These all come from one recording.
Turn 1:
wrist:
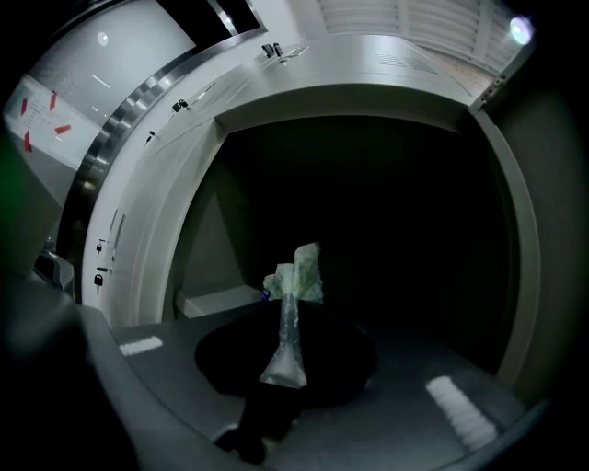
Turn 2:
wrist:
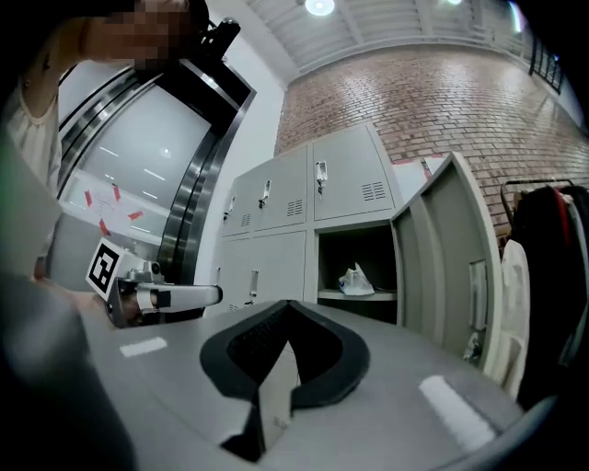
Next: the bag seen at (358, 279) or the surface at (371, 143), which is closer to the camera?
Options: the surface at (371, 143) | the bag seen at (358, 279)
the bag seen at (358, 279)
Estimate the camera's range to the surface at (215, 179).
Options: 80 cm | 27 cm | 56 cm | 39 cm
80 cm
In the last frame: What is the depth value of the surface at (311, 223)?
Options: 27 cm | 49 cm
49 cm
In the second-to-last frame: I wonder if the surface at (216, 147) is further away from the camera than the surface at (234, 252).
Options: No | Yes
No
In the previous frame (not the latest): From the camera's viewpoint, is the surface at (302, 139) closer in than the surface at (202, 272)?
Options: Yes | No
Yes
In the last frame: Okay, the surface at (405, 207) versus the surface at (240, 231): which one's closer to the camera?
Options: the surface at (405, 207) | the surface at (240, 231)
the surface at (405, 207)
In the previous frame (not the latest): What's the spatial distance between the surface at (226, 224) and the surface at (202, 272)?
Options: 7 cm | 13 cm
7 cm
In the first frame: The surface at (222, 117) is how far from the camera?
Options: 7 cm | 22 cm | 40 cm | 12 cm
12 cm
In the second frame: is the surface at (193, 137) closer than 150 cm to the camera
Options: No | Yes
Yes
